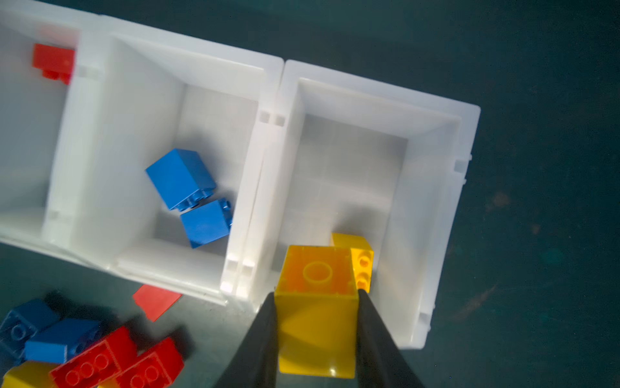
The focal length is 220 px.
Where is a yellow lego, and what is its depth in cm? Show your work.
Location: (317, 299)
Edges: (276, 309), (357, 313)
Size in pixels = sqrt((357 - 276)^2 + (313 - 309)^2) = 81 px
True size: about 3.0 cm
Depth = focal length * true size / size in pixels = 220 * 3.0 / 81 = 8.1 cm
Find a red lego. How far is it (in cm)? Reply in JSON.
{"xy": [110, 356], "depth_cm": 20.6}
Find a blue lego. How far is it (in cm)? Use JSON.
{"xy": [179, 175], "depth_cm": 18.1}
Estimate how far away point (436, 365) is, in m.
0.211
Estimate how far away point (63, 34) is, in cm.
15.8
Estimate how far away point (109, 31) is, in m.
0.137
